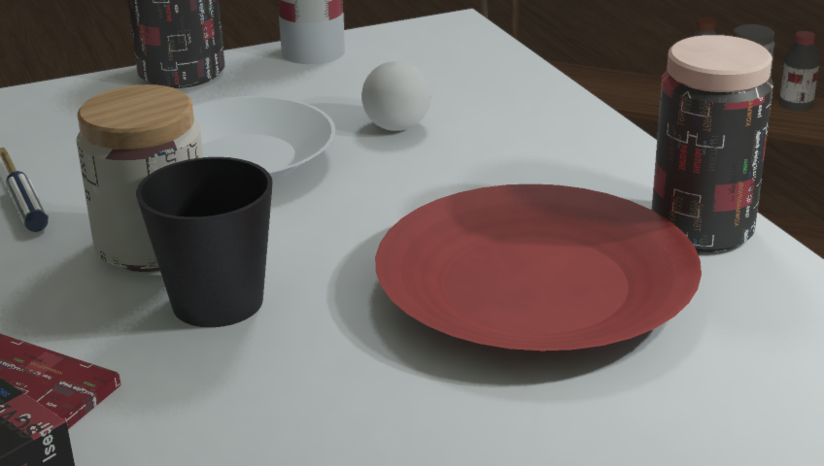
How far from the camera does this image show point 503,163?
100.9 cm

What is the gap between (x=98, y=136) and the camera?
2.724ft

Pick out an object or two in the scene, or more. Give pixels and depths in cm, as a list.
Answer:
- screwdriver [24, 196]: 94.2 cm
- ball [395, 95]: 102.9 cm

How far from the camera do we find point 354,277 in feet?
2.84

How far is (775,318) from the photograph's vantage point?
811 mm

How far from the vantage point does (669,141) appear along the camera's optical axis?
85.7 cm

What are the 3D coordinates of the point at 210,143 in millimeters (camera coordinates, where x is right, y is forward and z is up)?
(-163, 1044, 73)

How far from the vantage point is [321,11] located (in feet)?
3.85

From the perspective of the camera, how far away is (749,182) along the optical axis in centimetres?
85.9

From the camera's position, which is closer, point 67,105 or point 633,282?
point 633,282

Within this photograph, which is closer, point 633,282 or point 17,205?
point 633,282

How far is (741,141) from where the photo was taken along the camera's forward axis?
839mm

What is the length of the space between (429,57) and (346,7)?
2.22 metres

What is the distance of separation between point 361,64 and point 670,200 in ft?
1.35

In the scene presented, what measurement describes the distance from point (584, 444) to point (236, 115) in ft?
1.57

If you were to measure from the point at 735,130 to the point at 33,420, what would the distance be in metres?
0.47

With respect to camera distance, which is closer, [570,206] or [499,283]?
[499,283]

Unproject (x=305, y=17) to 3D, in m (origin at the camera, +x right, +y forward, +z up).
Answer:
(-0.097, 1.174, 0.195)
